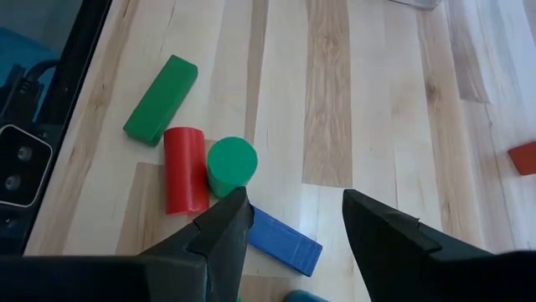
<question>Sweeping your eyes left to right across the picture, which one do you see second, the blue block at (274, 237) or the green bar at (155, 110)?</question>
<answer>The blue block</answer>
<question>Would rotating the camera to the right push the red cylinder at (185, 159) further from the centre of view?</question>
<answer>Yes</answer>
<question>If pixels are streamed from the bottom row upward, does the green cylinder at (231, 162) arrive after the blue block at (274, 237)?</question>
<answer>Yes</answer>
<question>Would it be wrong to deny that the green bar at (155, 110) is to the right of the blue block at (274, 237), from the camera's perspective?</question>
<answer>No</answer>
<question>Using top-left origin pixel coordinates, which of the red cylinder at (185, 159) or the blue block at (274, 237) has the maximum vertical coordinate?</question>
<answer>The blue block</answer>
